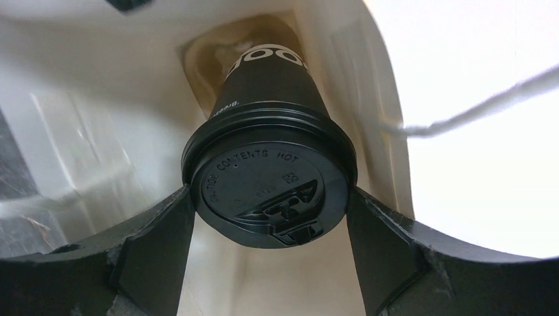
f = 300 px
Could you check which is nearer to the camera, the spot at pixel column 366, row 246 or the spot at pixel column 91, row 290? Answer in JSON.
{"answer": "spot at pixel column 91, row 290"}
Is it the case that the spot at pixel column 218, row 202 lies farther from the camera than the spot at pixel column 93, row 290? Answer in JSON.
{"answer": true}
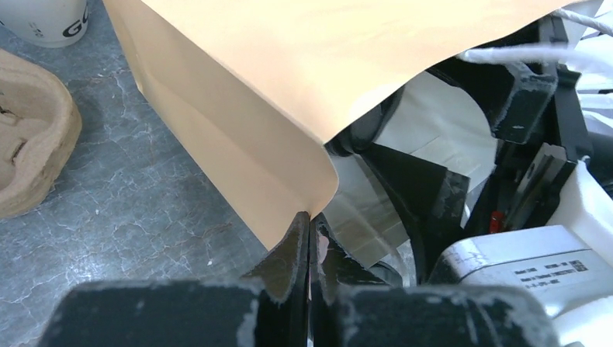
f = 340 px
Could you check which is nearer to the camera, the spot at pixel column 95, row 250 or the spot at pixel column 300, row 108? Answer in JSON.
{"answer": "spot at pixel column 300, row 108"}
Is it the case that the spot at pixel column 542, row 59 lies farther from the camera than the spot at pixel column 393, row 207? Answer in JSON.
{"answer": false}
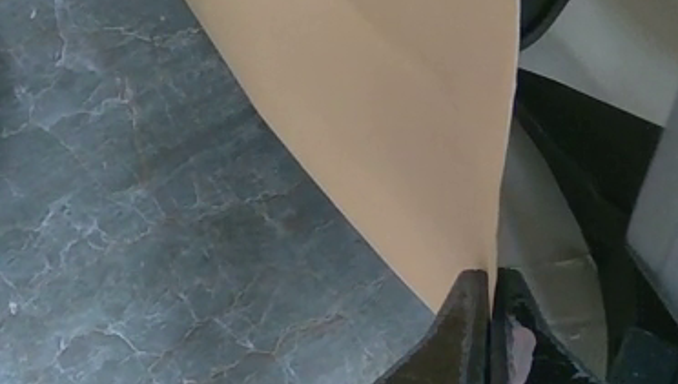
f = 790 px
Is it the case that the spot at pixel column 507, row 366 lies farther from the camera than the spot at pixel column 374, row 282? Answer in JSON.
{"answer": false}
